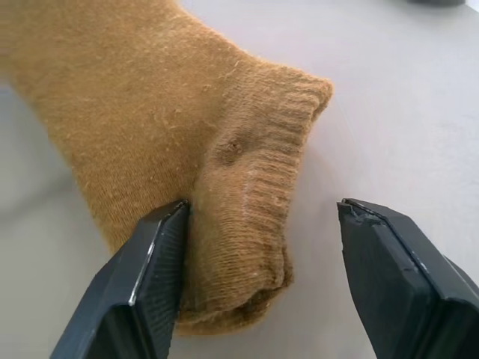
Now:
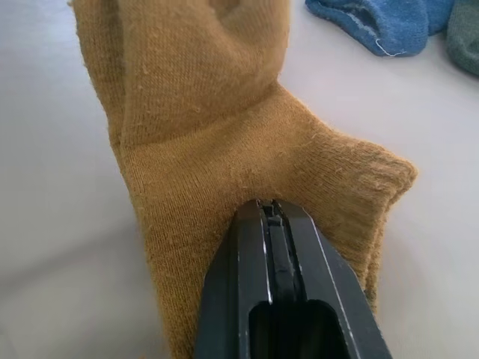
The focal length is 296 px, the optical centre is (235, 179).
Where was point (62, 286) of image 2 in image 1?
out of view
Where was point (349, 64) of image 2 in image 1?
out of view
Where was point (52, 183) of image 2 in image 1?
out of view
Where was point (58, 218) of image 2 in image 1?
out of view
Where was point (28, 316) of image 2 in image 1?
out of view
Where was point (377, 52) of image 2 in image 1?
out of view
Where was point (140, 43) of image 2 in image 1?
out of view
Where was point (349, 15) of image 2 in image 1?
out of view
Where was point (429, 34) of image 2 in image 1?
out of view
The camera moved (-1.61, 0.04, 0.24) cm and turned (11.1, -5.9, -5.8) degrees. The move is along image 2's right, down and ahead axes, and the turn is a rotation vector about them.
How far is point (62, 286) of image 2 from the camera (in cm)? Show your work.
Match in image 1: out of view, so can't triangulate
Depth ≈ 9.1 cm
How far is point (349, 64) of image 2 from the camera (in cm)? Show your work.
Match in image 1: out of view, so can't triangulate
Depth ≈ 17.9 cm
